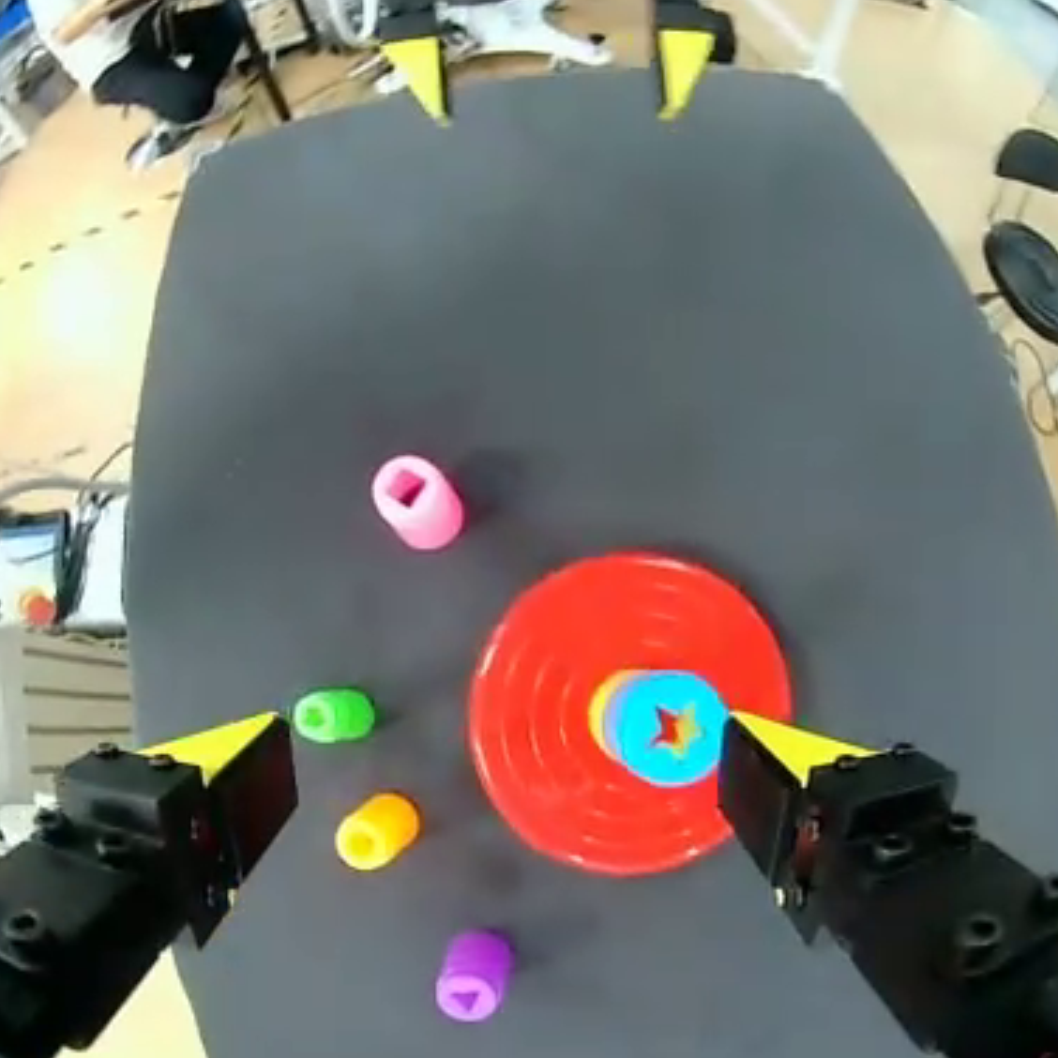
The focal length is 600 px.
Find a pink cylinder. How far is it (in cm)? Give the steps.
Pixel: (412, 493)
Edge pixels: (393, 525), (445, 478)
Apparent size = sqrt((445 - 393)**2 + (525 - 478)**2) = 70 px
True size ~ 3.5 cm
Depth = focal length * true size / apparent size = 600 * 3.5 / 70 = 30.0 cm
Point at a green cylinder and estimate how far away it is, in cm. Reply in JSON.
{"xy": [330, 716], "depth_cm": 26.2}
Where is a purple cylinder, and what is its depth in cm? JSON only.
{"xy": [476, 969], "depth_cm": 23.3}
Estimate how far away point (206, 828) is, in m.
0.069
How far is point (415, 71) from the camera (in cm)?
17.9
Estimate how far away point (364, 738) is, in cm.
30.8
